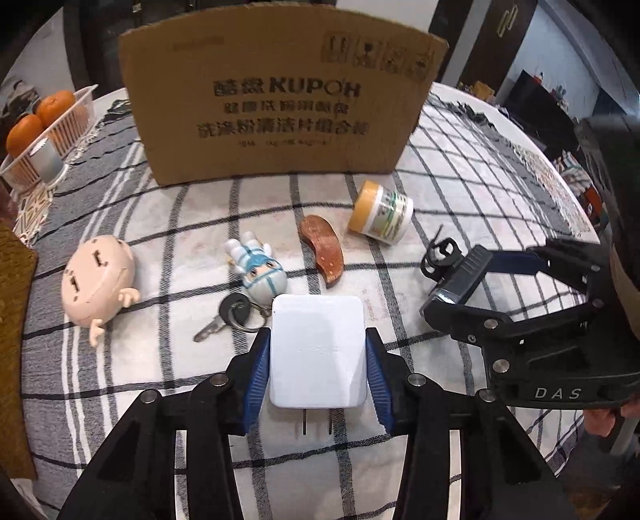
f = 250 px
Is the breadth of the wooden comb smaller than 0.009 meters? no
Would a ruler show the yellow-lidded jar as wider than 0.09 meters? no
depth from camera for the key
Report lengths in m. 0.145 meters
Depth comparison between the white plug-in charger and the figurine keychain: which is farther? the figurine keychain
How far does the tall cardboard box lie from the point of view of this shot in m? 0.139 meters
